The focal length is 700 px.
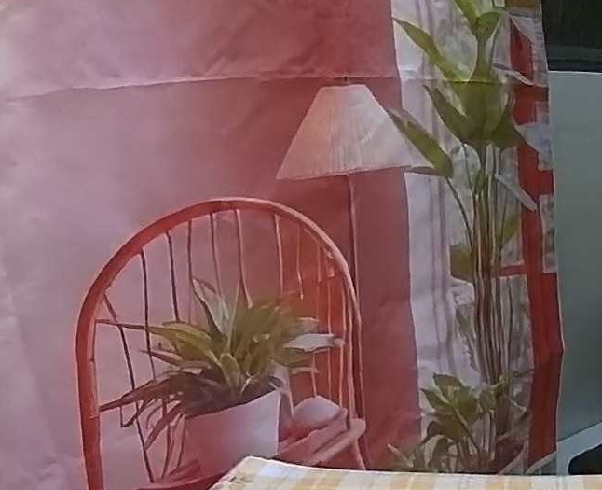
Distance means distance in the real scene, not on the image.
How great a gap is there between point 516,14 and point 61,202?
839mm

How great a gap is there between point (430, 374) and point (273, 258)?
36.1 centimetres

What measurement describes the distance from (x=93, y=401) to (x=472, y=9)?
818 mm

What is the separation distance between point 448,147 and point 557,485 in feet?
1.852

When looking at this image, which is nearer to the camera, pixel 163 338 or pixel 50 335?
pixel 50 335

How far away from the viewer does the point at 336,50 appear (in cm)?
91.6

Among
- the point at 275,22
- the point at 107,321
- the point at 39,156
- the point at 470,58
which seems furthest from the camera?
the point at 470,58

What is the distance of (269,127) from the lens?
86.2cm

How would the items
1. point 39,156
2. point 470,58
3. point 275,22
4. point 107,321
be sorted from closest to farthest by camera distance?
1. point 39,156
2. point 107,321
3. point 275,22
4. point 470,58

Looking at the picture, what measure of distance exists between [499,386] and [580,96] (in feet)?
2.933

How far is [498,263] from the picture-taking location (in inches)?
45.37

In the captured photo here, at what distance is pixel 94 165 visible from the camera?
2.392 feet

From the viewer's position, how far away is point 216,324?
0.832 metres

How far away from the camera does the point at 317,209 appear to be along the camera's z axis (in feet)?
2.999

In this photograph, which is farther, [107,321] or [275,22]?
[275,22]

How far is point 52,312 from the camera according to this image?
2.322 feet

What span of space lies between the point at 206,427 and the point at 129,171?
0.321 m

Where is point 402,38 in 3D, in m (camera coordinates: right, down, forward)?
(0.140, -0.304, 0.984)

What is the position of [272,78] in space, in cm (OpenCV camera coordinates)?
(-3.9, -20.8, 85.9)

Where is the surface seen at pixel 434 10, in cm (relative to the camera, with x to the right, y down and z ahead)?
(19.4, -36.5, 102.1)

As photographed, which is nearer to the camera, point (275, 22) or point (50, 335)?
point (50, 335)

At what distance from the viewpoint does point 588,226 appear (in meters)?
1.702

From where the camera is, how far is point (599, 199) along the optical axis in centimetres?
171.8
